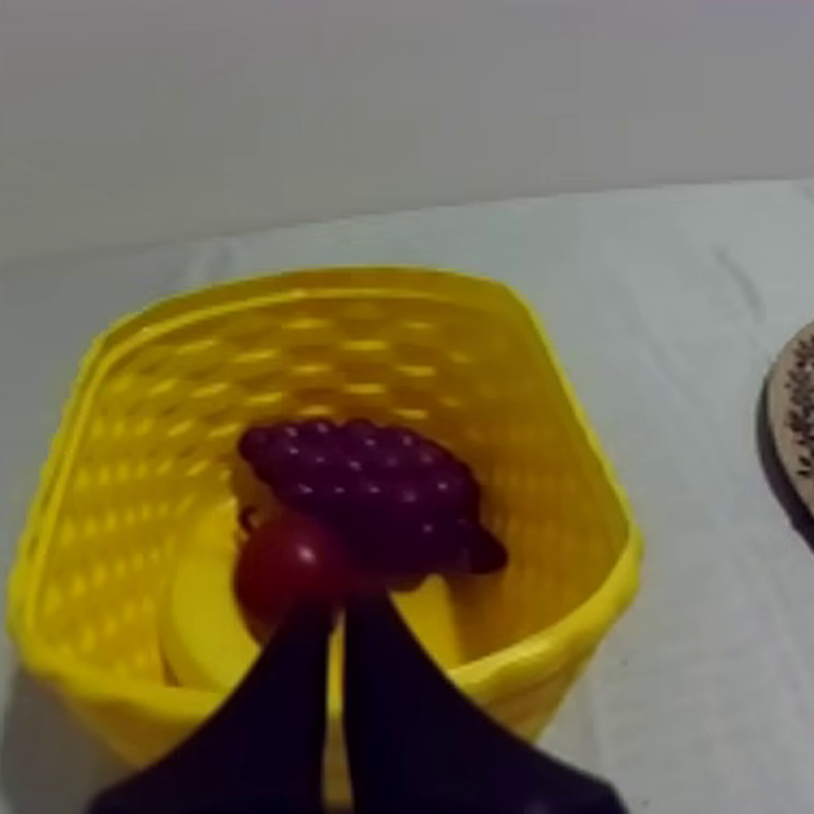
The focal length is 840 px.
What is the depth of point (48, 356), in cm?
58.0
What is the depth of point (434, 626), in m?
0.333
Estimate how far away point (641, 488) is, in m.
0.388
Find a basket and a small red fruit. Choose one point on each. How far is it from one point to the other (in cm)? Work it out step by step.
Basket: pixel (403, 345), depth ~ 37.5 cm
Small red fruit: pixel (293, 566), depth ~ 31.8 cm
Difference in the image plane ~ 10.1 cm
Depth difference = 37.5 - 31.8 = 5.7 cm
Total distance = sqrt(difference in the image plane**2 + depth difference**2) = sqrt(10.1**2 + 5.7**2) = 11.6 cm
